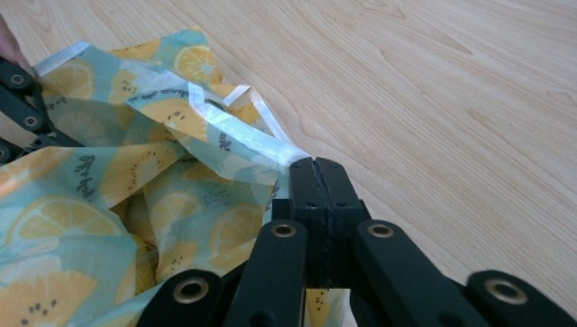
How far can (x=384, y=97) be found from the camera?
0.787 feet

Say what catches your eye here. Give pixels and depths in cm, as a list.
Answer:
- bag (102, 198): 16.1 cm

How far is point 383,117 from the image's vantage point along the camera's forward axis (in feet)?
0.755

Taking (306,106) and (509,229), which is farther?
(306,106)

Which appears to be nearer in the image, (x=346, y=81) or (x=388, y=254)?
(x=388, y=254)

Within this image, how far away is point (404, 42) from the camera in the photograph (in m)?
0.267

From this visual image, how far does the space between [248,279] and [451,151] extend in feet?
0.655

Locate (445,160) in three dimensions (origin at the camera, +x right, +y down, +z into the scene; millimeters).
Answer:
(111, -2, 207)

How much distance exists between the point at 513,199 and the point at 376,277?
181 mm

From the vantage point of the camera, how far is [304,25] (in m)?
0.295

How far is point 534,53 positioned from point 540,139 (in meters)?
0.088

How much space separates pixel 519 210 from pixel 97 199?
0.249 metres

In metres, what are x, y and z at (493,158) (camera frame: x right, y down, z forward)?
(0.142, -0.003, 0.203)

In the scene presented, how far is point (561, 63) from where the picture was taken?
23.6 cm

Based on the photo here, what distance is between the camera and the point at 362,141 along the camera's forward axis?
222mm

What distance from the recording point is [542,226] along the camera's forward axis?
0.178 m

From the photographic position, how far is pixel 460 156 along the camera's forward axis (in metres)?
0.207
